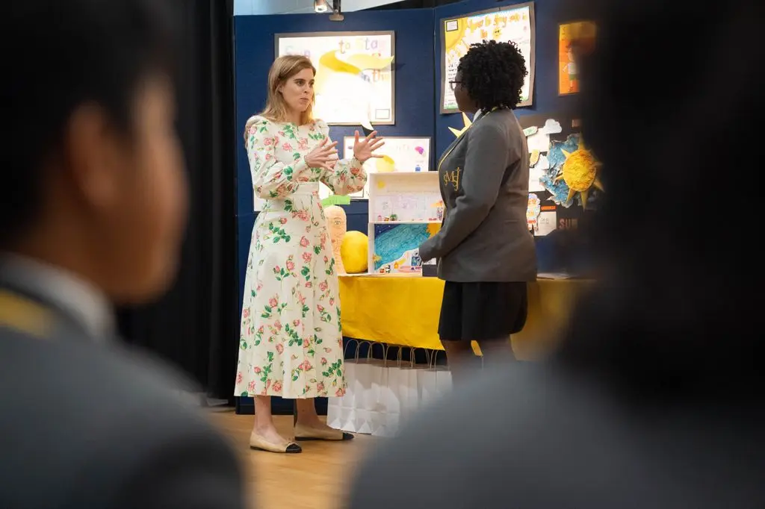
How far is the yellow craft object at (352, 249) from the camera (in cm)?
395.1
